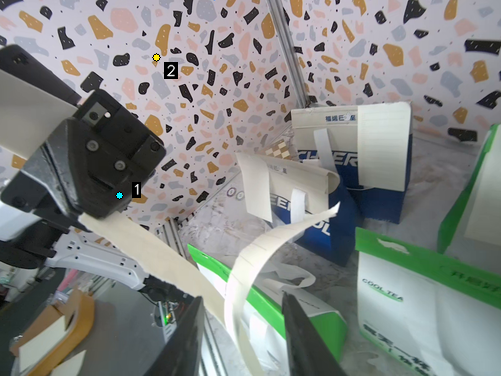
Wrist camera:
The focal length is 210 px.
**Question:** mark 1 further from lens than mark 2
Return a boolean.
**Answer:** False

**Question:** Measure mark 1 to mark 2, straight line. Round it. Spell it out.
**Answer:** Twenty-five inches

